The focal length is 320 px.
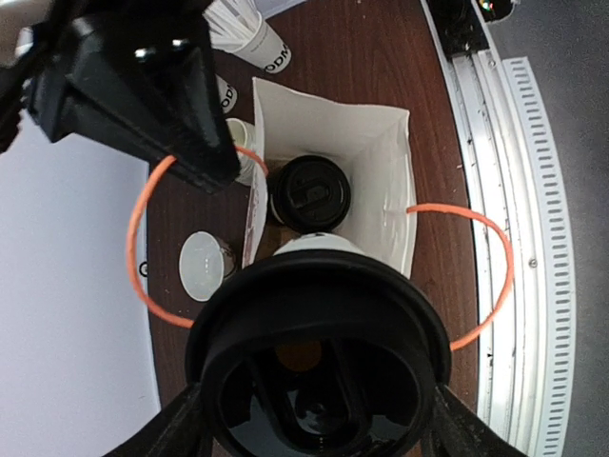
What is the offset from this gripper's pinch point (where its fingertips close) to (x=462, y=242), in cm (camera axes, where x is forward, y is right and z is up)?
(28.0, 18.7, 4.7)

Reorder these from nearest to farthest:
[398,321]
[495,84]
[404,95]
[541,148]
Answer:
[398,321], [541,148], [495,84], [404,95]

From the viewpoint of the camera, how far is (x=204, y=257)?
0.559m

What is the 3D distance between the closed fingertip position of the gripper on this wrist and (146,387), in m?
0.797

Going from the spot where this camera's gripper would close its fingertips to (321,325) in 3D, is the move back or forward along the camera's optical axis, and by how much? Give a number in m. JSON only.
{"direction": "back", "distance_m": 0.021}

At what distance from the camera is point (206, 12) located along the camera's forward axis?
41.1cm

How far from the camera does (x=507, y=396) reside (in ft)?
1.056

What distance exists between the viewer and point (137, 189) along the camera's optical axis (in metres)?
0.743

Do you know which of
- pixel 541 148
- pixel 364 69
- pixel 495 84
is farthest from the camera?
pixel 364 69

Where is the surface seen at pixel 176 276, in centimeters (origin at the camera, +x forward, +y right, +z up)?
(64.5, -29.4, -8.3)

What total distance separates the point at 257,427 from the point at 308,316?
0.144 ft

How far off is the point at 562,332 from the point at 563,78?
33.0 cm

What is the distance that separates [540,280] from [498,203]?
0.110 meters

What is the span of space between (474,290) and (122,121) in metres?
0.392

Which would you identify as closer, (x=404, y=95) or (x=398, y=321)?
(x=398, y=321)

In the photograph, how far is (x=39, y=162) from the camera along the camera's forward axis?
0.512m

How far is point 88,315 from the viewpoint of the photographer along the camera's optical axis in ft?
1.935

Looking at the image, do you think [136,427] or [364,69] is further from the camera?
[136,427]

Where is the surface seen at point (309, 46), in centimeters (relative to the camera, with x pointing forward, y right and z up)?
(51.4, -0.6, 34.9)

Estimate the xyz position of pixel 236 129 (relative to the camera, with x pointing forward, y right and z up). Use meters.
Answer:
(0.486, -0.123, 0.175)

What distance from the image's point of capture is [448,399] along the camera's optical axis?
0.239 ft

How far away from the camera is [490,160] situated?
35.8 cm

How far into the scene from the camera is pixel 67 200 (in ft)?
1.875

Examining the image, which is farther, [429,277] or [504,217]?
[429,277]

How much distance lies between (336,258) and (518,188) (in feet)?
1.177

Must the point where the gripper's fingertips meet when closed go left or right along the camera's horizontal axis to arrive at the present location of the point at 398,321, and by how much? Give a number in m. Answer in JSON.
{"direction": "right", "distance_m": 0.021}
